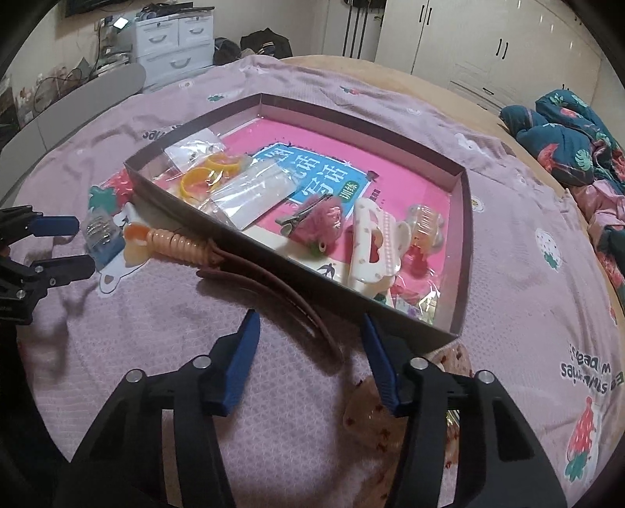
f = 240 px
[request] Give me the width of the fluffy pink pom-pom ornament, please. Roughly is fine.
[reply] The physical width of the fluffy pink pom-pom ornament comes out to 3 cm.
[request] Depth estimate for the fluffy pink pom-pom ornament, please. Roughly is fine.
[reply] From the viewpoint of this photo, the fluffy pink pom-pom ornament is 16 cm away.
